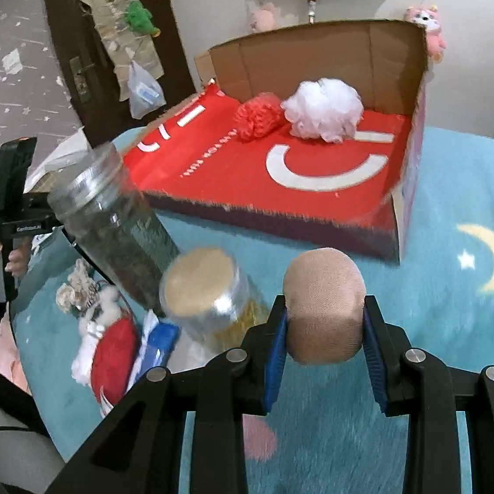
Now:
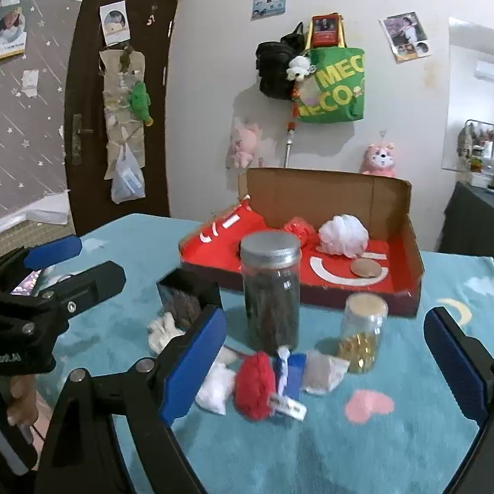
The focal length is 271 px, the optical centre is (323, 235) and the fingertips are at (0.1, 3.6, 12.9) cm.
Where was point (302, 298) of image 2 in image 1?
[233, 220]
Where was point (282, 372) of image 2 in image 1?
[139, 353]
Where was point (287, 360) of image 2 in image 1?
[150, 334]
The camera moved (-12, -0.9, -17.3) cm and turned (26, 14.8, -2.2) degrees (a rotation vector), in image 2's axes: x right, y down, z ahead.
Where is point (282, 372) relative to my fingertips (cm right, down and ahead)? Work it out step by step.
Same point in image 1: (139, 353)
Lens distortion: too large to triangulate
Depth by eye ≈ 23.2 cm
Right of the camera ≈ -3.9 cm
Down from the camera ≈ 13.1 cm
From the fingertips = (right, down, depth) - fingertips = (-3.9, 13.1, 23.2) - (0.1, 3.6, 12.9) = (-4.0, 9.5, 10.3) cm
Between the fingers? no
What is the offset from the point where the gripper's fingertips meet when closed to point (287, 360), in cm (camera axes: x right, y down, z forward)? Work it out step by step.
Same point in image 1: (150, 334)
Lens distortion: too large to triangulate
Depth by eye ≈ 24.8 cm
Right of the camera ≈ -3.6 cm
Down from the camera ≈ 12.4 cm
From the fingertips = (right, down, depth) - fingertips = (-3.6, 12.4, 24.8) - (0.1, 3.6, 12.9) = (-3.7, 8.8, 11.9) cm
Between the fingers? no
